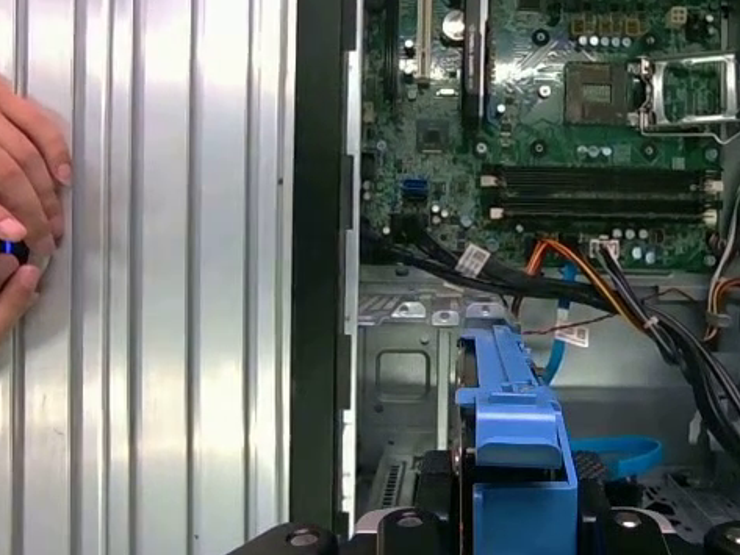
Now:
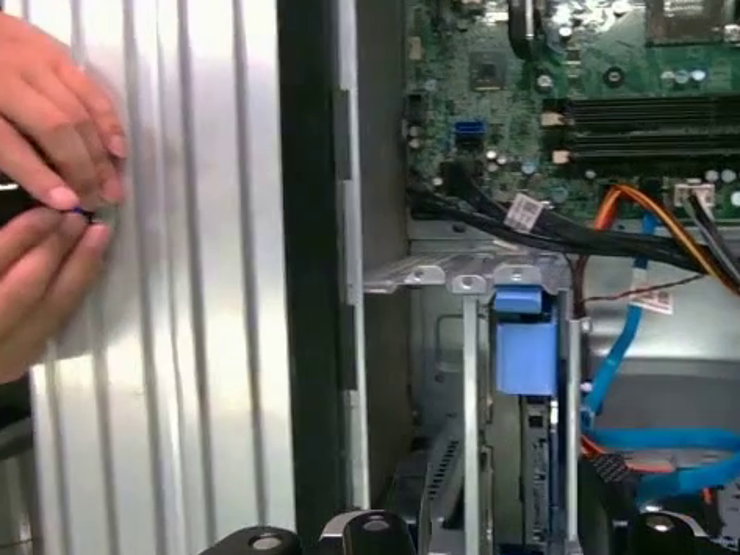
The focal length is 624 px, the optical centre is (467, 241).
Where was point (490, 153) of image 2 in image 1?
[435, 208]
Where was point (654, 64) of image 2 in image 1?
[571, 140]
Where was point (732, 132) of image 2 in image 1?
[633, 198]
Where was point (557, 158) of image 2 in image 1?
[493, 214]
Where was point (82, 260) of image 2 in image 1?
[14, 296]
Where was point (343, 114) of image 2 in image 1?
[347, 174]
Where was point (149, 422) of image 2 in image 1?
[71, 464]
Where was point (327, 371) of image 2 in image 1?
[326, 392]
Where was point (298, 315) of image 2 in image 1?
[301, 343]
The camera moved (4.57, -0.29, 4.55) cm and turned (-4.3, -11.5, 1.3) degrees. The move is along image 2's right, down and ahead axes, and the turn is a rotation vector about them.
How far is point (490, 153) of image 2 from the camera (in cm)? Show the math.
Same point in image 1: (435, 208)
Lens distortion: small
With the camera's turn undone = (435, 208) rotated by (4.3, 11.5, -1.3) degrees = (560, 159)
Shift in x = 560 - 490 = 70 px
Pixels from centre = 560 - 467 = 93 px
Depth = (focal length × move right - pixels from centre × move ahead) / shift = (624 × 4.57 - 93 × 4.55) / 70 = (2851.68 - 423.15) / 70 = 2428.53 / 70 = 34.7 cm
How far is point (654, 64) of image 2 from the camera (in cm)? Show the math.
Same point in image 1: (571, 140)
Lens distortion: small
With the camera's turn undone = (571, 140) rotated by (4.3, 11.5, -1.3) degrees = (706, 80)
Shift in x = 706 - 654 = 52 px
Pixels from centre = 706 - 467 = 239 px
Depth = (focal length × move right - pixels from centre × move ahead) / shift = (624 × 4.57 - 239 × 4.55) / 52 = (2851.68 - 1087.45) / 52 = 1764.23 / 52 = 33.9 cm
